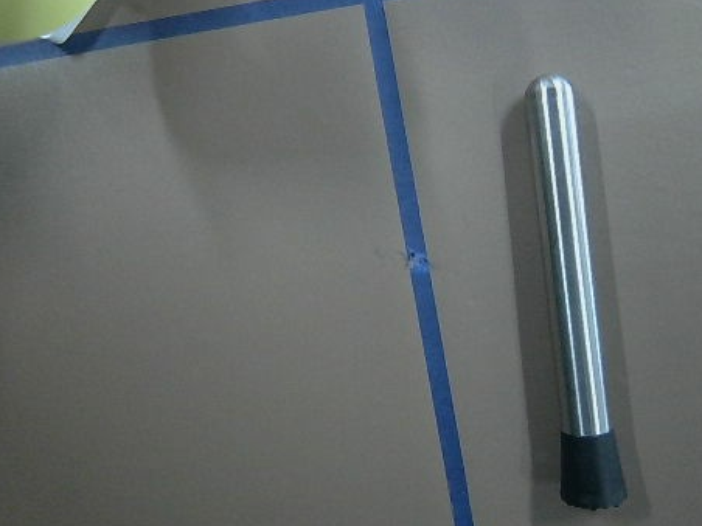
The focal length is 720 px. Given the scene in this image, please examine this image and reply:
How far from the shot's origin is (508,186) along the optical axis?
0.355 m

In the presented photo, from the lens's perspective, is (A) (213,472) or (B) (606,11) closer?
(B) (606,11)

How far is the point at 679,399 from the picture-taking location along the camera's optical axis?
361 millimetres

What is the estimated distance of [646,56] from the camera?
1.129 feet

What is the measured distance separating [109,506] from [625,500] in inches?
10.42

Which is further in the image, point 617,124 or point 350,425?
point 350,425

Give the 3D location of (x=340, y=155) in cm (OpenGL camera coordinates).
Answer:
(-0.5, 5.3, -35.8)

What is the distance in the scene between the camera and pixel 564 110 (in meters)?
0.334

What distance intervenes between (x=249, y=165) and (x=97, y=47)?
0.307 ft

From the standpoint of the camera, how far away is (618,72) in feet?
1.134

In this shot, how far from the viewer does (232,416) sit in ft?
1.230

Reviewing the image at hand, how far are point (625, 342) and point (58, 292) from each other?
286 millimetres

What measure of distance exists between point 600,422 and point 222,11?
10.67 inches

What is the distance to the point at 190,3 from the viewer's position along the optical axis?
0.354 m

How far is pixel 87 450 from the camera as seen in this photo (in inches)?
14.99

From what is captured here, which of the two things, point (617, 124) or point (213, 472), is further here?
point (213, 472)

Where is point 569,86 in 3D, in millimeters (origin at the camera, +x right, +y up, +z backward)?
(103, 84, -333)

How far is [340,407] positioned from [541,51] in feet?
0.670

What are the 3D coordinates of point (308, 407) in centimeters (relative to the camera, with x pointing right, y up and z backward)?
(-2.1, -7.3, -37.2)

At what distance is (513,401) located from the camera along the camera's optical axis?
0.366 metres

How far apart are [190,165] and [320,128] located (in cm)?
6.7
